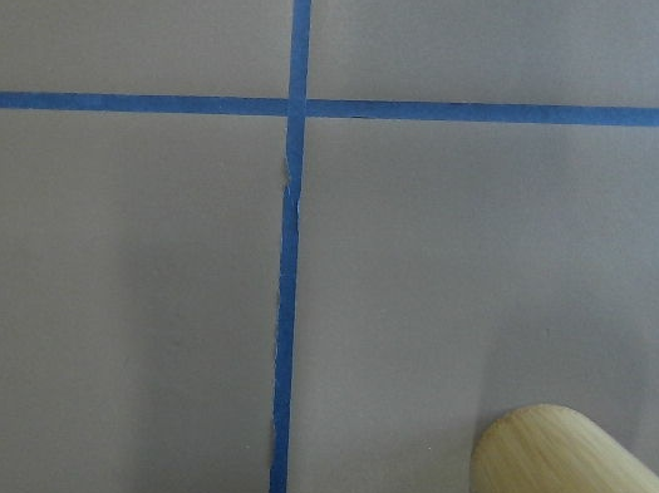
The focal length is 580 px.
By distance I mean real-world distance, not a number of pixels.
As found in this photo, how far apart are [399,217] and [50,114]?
0.696ft

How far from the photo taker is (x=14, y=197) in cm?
33.9

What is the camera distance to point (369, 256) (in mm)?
328

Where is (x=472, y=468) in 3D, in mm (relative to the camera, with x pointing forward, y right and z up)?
(320, 78, -121)

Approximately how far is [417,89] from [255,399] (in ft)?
0.652

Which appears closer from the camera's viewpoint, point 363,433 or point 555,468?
point 555,468

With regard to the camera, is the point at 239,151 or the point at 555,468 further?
the point at 239,151

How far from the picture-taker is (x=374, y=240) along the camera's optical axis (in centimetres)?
32.8

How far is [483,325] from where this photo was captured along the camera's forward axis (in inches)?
12.81

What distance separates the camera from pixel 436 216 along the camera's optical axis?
0.325 m

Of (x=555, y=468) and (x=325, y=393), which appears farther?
(x=325, y=393)

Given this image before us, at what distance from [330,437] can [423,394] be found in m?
0.058

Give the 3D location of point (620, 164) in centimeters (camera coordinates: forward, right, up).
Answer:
(31.9, 15.9, 4.5)

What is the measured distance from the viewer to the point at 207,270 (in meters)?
0.334

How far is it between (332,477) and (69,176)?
0.758 ft

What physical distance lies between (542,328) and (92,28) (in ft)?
1.014

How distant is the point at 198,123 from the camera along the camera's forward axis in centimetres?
33.2

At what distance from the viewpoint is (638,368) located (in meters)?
0.321

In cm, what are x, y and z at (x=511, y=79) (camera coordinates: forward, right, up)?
(32.1, 10.1, 9.2)

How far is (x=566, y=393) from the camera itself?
324 mm

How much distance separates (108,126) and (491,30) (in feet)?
0.736
